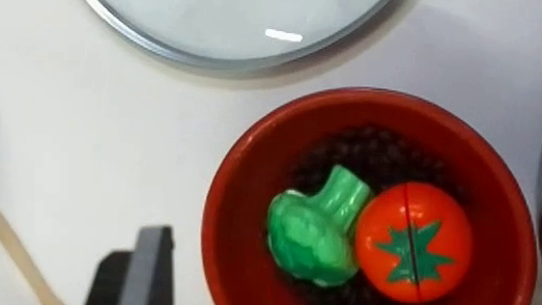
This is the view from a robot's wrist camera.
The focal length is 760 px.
Prompt: Please estimate how far the tomato at 412,252 lies from the surface at 282,153. In cm, please.
Response: 9.0

Prompt: Estimate how far the surface at 112,103 lies from the surface at 263,9 in the physical scene. In cm, please.
Response: 11.2

Prompt: Any idea how far the surface at 70,129 is from the surface at 237,109 in cm?
Response: 11.3

